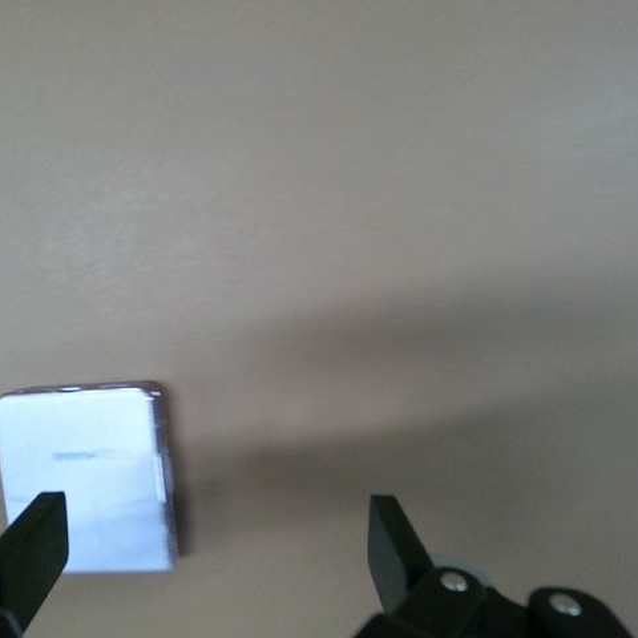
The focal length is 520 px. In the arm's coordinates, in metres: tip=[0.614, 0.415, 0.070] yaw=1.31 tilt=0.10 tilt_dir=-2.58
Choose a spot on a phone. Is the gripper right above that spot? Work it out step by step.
Phone: at (84, 441)
Spot straight below the gripper: (244, 442)
Offset right in the picture ≈ -0.069 m
Offset up in the picture ≈ 0.005 m
Picture right, in the arm's axes = (cos(yaw), sin(yaw)) = (cos(1.31), sin(1.31)) = (0.258, 0.966)
Picture up, in the arm's axes = (-sin(yaw), cos(yaw)) = (-0.966, 0.258)
Move = offset right × picture right + offset up × picture up = -0.069 × (0.258, 0.966) + 0.005 × (-0.966, 0.258) = (-0.023, -0.065) m
Goal = tip + move = (0.614, 0.415) + (-0.023, -0.065) = (0.591, 0.350) m
Length of the move = √((-0.023)² + (-0.065)²) = 0.069 m
Lined up (within 0.02 m)? 0.069 ≥ 0.02, so no
